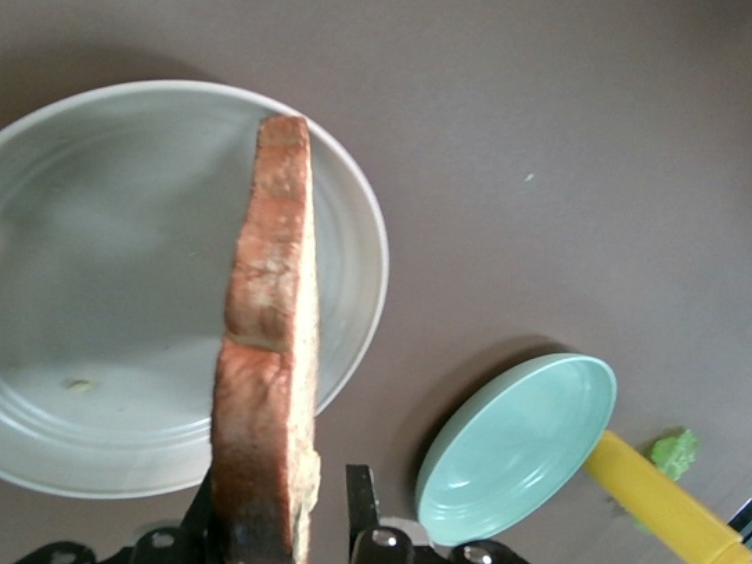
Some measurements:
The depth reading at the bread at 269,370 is 112 mm.
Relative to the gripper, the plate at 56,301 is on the left.
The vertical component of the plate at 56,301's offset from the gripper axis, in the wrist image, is 53 mm up.
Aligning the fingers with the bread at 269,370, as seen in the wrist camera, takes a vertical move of 50 mm up.
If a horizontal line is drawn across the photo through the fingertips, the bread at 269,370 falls above it.
